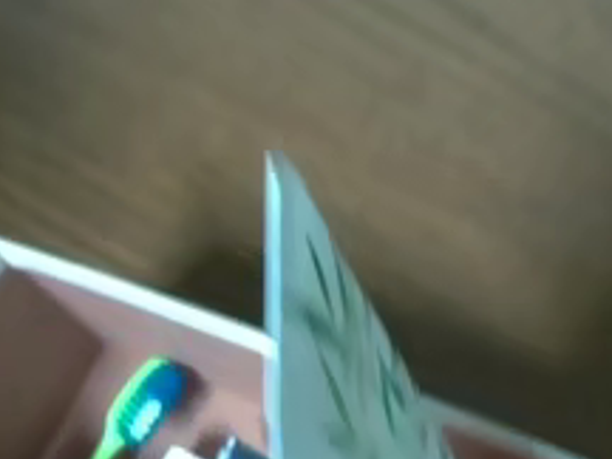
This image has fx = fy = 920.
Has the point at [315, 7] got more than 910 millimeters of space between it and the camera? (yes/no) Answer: No.
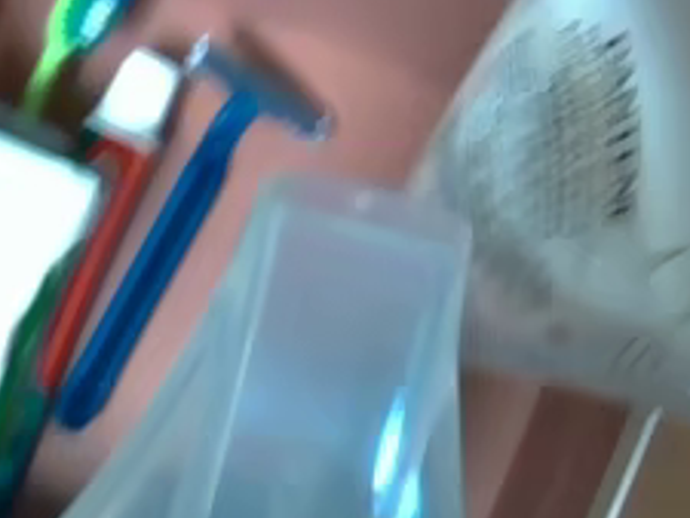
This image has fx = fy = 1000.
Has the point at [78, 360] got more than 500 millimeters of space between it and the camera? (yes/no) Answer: No.
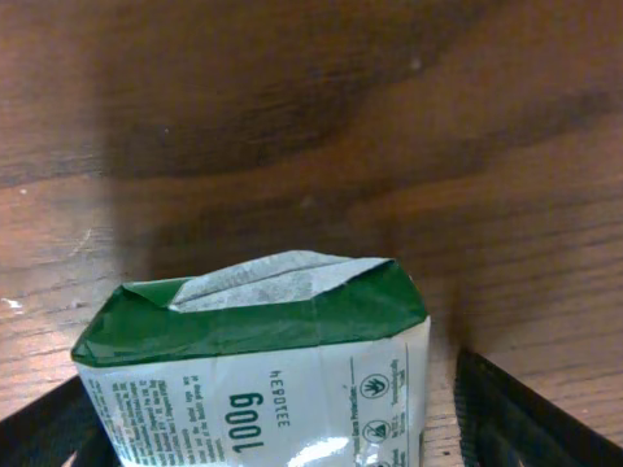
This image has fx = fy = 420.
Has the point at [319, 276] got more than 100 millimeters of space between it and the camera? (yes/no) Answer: No.
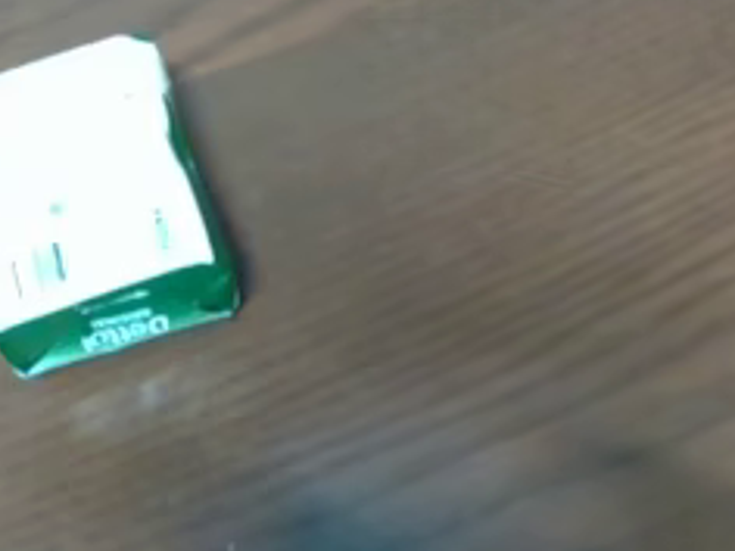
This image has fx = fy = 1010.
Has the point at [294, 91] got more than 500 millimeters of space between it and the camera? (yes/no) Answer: No.
